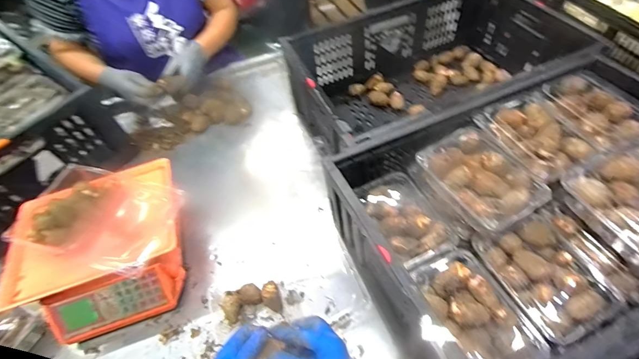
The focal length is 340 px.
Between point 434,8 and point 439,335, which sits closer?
point 439,335

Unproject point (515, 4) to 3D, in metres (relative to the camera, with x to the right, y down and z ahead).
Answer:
(0.484, -0.433, 0.817)

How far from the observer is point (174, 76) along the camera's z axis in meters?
0.874

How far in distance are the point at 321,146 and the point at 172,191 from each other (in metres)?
0.329

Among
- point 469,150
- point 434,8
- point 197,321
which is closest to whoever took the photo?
point 469,150

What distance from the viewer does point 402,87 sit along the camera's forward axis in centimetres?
94.4

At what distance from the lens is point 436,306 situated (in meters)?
0.487

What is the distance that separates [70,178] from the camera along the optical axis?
0.686 m

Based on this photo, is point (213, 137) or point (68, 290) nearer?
point (68, 290)

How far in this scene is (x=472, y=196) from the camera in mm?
519

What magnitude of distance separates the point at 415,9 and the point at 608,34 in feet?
1.457

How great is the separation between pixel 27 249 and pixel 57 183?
13.6 cm

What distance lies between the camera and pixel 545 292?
48.0 centimetres

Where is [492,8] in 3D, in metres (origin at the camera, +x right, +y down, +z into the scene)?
(0.446, -0.441, 0.853)

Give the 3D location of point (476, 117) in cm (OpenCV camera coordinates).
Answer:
(28.1, -11.2, 60.0)

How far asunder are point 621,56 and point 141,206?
106.7 cm

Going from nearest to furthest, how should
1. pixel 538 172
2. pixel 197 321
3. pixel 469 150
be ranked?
1. pixel 538 172
2. pixel 469 150
3. pixel 197 321

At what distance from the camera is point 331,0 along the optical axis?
258.2 cm

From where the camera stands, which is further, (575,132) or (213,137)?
(213,137)

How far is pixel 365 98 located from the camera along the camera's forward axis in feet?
3.059

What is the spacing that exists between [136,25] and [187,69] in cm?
14.7

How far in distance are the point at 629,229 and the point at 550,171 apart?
12.1cm

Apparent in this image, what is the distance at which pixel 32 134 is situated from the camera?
702 mm
